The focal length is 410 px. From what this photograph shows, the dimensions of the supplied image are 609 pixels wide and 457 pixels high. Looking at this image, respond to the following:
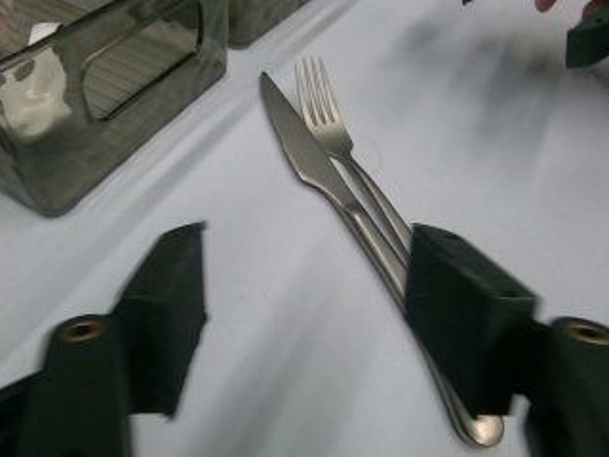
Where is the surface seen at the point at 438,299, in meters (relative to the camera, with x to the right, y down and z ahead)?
(0.027, 0.015, 0.088)

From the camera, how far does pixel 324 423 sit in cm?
15.1

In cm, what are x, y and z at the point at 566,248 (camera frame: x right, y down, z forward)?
(13.3, 1.0, 22.2)

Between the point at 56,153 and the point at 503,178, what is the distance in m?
0.232

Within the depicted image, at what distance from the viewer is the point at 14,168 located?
0.156 m

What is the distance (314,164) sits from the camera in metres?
0.223

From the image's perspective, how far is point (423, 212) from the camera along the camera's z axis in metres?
0.221

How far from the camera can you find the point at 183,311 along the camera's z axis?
80 mm

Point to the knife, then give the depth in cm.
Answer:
(314, 157), 22.6 cm

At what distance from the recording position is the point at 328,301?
0.180 metres

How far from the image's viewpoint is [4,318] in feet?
0.495

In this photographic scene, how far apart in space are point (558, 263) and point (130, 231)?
0.208 metres

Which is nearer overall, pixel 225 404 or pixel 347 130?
pixel 225 404

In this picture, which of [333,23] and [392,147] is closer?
[392,147]

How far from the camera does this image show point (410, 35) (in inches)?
12.99

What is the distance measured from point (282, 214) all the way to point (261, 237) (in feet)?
0.057

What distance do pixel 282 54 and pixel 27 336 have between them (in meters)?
0.232

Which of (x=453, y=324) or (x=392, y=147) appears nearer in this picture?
(x=453, y=324)
